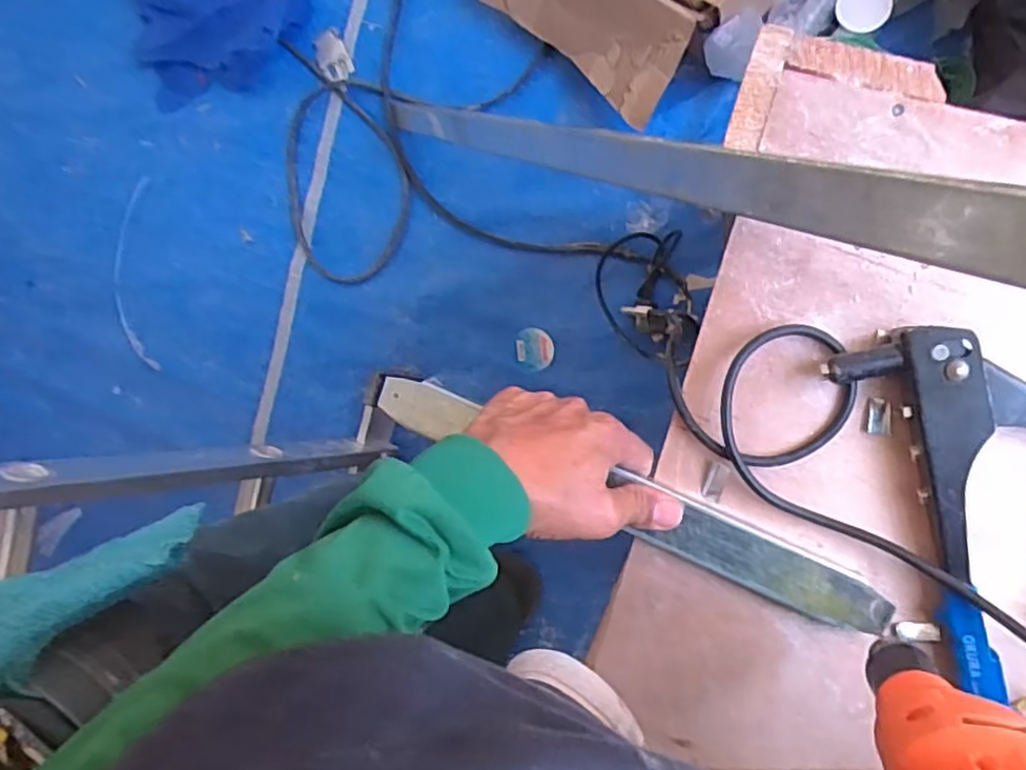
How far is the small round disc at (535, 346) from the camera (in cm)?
110.6
